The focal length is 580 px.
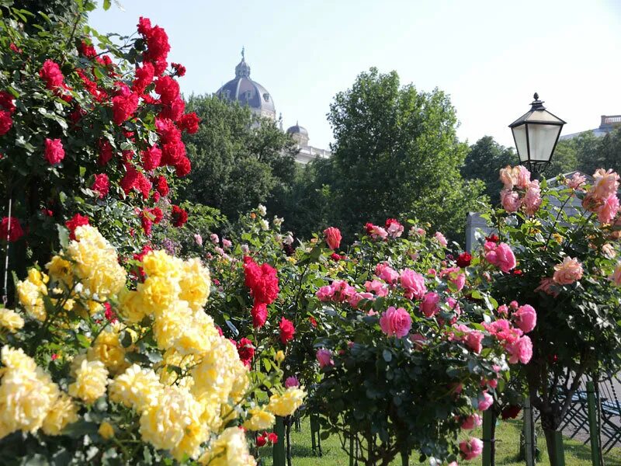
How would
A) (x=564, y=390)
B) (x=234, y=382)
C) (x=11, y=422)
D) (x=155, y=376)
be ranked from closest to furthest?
(x=11, y=422) < (x=155, y=376) < (x=234, y=382) < (x=564, y=390)

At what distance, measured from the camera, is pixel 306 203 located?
115ft

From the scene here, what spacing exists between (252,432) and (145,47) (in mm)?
2321

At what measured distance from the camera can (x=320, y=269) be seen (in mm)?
4633

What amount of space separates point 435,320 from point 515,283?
41.8 inches

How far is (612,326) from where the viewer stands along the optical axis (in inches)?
121

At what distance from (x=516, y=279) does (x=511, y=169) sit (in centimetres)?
73

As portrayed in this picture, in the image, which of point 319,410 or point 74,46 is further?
point 74,46

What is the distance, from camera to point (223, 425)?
161 cm

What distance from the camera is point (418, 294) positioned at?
2.45 m

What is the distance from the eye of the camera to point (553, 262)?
3.29m

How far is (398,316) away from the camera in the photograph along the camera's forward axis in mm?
2186

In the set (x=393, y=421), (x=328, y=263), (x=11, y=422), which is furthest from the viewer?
(x=328, y=263)

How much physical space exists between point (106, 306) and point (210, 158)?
28.8 metres

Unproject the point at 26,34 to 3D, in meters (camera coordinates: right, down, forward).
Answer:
(-1.52, -1.06, 3.10)

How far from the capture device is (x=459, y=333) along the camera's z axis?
230cm

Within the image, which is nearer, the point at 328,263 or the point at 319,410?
the point at 319,410

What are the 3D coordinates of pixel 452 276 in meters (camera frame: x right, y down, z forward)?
(0.65, 0.20, 2.64)

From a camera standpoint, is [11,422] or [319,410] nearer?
[11,422]

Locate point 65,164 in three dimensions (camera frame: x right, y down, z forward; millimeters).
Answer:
(-1273, -357, 3008)

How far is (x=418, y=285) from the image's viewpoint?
7.91 feet

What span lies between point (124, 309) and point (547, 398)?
2.84 metres

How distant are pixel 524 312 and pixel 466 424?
1.80 ft
